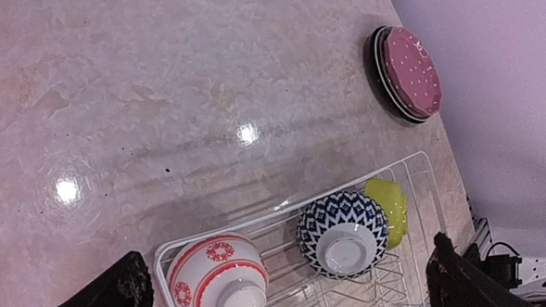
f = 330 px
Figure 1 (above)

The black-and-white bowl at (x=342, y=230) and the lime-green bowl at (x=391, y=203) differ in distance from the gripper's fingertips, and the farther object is the lime-green bowl.
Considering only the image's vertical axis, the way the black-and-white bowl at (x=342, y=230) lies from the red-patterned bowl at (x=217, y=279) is up.
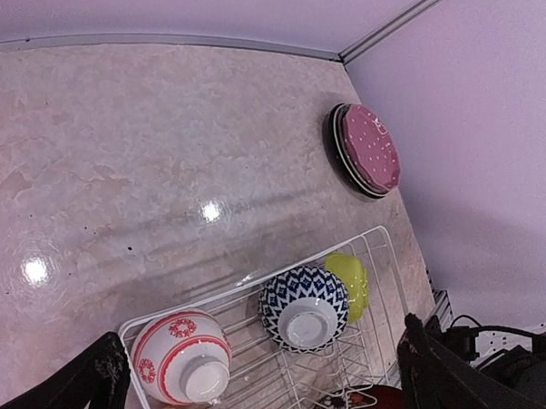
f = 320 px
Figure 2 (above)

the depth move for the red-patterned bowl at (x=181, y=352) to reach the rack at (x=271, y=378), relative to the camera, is farther
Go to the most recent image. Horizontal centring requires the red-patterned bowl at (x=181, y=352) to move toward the right.
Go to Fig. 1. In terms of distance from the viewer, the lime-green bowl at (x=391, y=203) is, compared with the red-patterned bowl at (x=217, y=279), farther.
